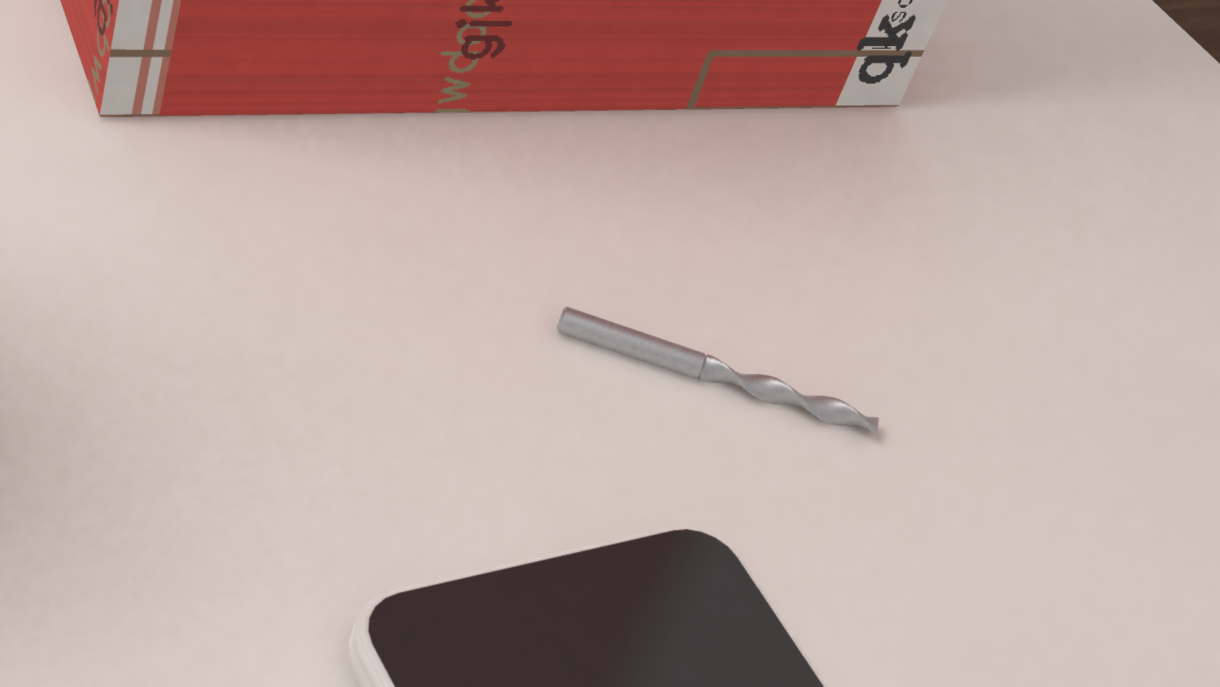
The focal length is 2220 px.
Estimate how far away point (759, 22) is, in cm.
49.9
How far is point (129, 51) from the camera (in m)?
0.441
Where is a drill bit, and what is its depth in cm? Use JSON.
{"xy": [705, 367], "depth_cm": 44.3}
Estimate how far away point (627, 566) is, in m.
0.391
